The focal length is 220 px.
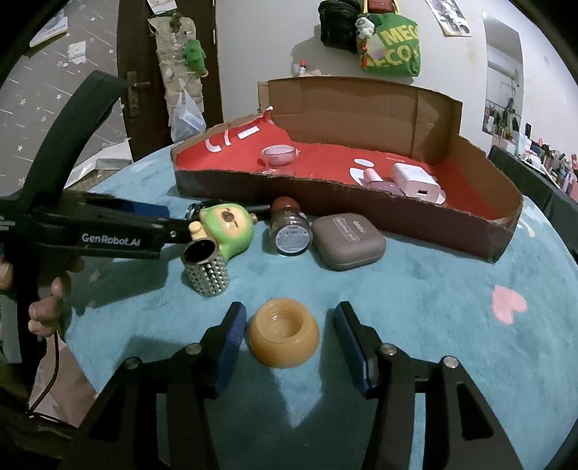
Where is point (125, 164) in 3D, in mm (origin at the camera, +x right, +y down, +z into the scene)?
(-778, -410, 776)

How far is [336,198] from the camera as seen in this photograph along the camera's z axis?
172 millimetres

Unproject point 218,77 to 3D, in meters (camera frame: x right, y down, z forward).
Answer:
(-0.516, -1.256, 1.175)

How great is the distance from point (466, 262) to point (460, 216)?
1.86 inches

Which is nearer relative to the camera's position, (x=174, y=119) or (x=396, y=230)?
(x=396, y=230)

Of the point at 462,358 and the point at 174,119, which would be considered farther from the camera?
the point at 174,119

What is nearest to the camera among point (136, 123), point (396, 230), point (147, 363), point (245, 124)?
point (147, 363)

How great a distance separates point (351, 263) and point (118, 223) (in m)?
0.143

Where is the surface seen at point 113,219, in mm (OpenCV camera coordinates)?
(-90, -16, 87)

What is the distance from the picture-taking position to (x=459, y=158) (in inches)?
9.46

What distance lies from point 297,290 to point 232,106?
1.670 meters

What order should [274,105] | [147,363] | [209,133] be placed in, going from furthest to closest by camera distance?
1. [274,105]
2. [209,133]
3. [147,363]

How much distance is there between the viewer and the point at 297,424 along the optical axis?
0.078 meters

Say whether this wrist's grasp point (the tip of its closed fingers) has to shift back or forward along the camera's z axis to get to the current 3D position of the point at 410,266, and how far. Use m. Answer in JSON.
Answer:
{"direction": "forward", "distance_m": 0.021}

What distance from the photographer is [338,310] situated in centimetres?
11.2

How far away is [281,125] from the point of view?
39.8cm

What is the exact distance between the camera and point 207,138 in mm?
262

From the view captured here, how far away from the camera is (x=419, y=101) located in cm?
26.5

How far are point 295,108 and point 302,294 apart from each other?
381 millimetres

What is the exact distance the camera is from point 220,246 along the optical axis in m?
0.147

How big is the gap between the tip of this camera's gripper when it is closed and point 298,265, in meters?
0.038

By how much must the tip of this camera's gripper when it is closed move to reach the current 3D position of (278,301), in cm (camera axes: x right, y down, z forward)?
(-0.7, -1.1, -1.9)

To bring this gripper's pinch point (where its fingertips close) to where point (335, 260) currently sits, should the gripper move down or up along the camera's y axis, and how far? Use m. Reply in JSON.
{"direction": "up", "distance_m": 0.030}

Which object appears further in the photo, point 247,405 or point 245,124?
point 245,124

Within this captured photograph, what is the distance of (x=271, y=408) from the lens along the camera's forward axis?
0.085m

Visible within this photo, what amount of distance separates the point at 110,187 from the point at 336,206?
1.491 ft

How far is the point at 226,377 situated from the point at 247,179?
16.5cm
